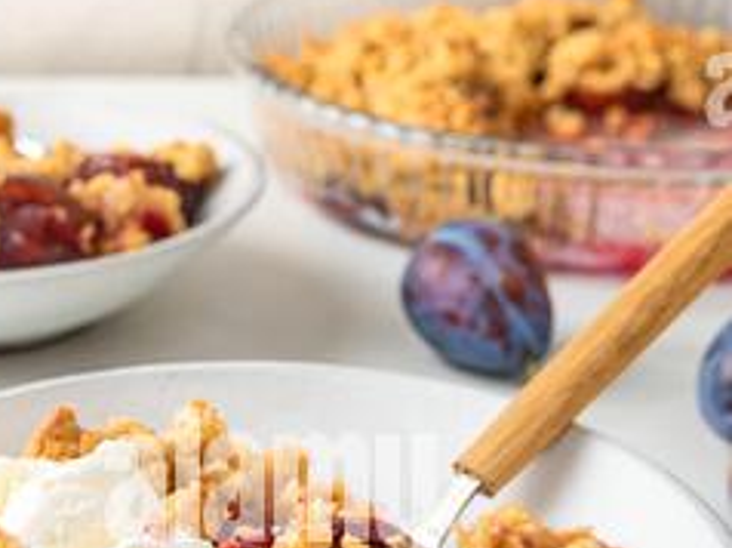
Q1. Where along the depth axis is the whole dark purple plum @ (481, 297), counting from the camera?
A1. Maybe 900 millimeters.

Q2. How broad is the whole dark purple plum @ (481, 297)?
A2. About 42 millimeters.

